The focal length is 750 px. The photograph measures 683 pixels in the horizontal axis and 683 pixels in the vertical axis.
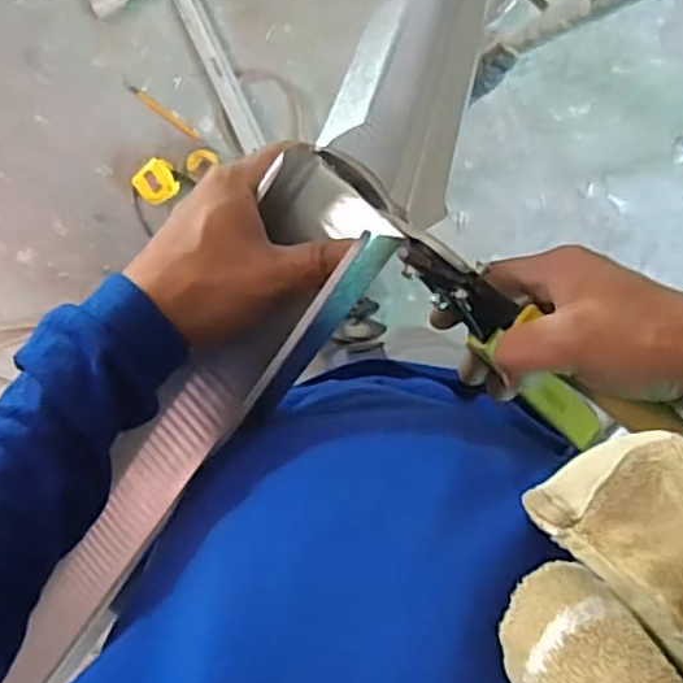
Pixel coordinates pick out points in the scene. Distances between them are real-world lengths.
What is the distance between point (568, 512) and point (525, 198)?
1.103 metres

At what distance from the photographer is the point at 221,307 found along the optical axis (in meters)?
0.362

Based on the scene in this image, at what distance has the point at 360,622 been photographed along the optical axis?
21.8 cm

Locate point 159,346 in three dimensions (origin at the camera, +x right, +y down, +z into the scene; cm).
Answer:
(-9.2, 0.2, 36.3)

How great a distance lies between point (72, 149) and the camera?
1239 mm

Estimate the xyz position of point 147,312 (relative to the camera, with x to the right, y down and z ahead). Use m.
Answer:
(-0.095, -0.014, 0.350)

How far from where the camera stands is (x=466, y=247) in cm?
131.9

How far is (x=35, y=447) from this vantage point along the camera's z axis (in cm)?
32.5

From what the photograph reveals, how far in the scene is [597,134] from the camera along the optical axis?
1.286 meters

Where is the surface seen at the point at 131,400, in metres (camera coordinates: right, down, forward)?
(-0.107, 0.030, 0.365)

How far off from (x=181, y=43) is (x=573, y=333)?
105.9 centimetres

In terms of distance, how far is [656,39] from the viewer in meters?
1.250

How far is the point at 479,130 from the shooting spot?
4.176 feet

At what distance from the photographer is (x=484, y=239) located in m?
1.314
